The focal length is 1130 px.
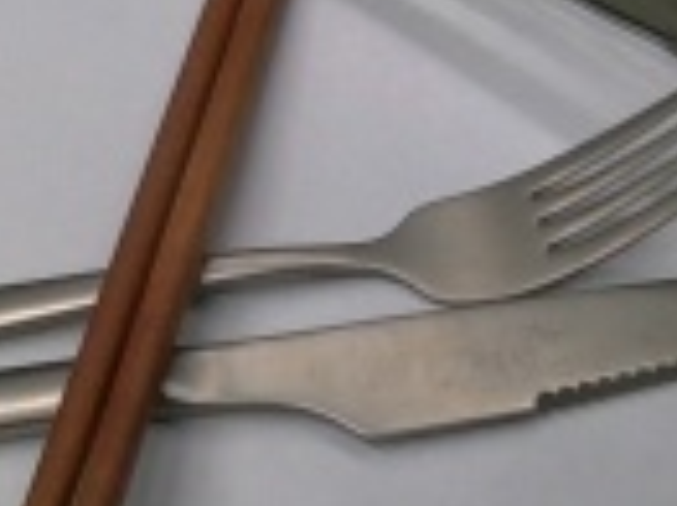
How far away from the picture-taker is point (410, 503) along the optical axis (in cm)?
16.1

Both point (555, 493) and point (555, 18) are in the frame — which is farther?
point (555, 18)

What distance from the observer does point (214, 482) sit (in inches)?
6.48

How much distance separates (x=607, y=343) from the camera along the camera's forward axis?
0.563 ft

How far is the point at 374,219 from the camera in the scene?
7.65 inches

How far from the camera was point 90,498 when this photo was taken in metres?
0.15

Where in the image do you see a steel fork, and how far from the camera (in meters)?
[400, 250], 0.187 meters

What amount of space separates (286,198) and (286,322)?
2.7 cm

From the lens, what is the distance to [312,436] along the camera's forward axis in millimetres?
168

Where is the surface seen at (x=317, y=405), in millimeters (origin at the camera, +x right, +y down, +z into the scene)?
(-3, 23, 168)

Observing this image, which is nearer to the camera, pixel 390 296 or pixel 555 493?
pixel 555 493

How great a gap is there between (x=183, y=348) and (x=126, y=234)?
23 millimetres

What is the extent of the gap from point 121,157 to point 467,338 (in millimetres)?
77

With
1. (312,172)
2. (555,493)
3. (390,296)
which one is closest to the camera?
(555,493)

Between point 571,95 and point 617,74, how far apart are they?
0.034 feet

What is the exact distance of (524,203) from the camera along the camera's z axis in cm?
19.0

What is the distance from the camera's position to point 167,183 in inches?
7.53

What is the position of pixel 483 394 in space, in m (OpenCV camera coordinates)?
(0.021, 0.021, 0.167)
